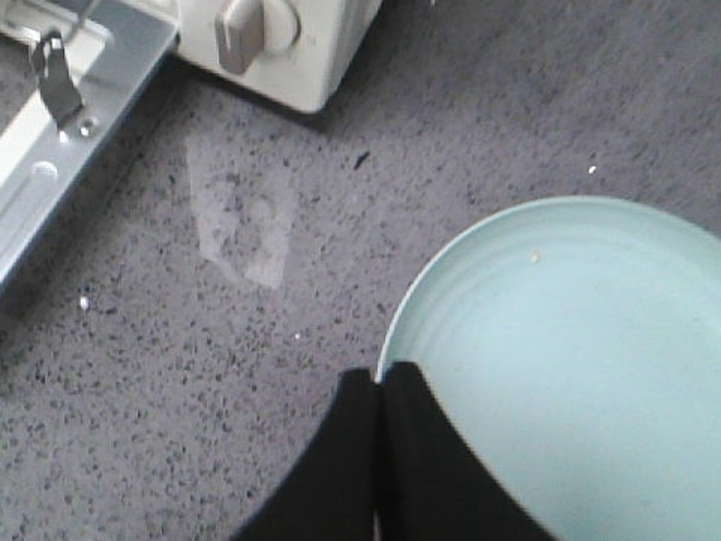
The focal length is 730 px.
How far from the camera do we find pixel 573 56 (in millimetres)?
385

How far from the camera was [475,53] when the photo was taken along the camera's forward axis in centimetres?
37.5

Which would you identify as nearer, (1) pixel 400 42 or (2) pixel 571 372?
(2) pixel 571 372

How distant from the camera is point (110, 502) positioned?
27.2 cm

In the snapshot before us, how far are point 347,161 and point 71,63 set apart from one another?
0.121 meters

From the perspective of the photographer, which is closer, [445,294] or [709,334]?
[445,294]

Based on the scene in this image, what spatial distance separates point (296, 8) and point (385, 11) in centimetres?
13.5

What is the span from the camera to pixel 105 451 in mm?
278

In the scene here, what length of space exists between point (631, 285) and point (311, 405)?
0.155m

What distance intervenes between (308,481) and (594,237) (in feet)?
0.898

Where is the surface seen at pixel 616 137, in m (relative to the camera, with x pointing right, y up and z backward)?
(0.131, 0.068, -0.369)

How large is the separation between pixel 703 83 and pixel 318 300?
0.818 feet

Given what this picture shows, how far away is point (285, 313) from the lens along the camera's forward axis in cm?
30.7

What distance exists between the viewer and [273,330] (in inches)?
11.96

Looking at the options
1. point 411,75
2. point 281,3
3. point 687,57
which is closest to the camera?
point 281,3

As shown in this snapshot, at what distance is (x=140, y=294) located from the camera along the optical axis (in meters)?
0.301

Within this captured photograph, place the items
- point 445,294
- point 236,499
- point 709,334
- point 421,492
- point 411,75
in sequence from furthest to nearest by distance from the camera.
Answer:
point 411,75, point 709,334, point 445,294, point 236,499, point 421,492

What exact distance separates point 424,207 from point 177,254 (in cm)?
11.1

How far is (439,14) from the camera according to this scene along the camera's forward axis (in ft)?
1.251

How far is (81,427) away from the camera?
280 millimetres

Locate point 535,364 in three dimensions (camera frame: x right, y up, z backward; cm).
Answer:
(7.4, -4.0, -31.2)

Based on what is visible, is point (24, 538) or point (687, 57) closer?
point (24, 538)

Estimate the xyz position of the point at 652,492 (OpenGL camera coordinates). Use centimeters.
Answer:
(11.8, -8.9, -30.2)
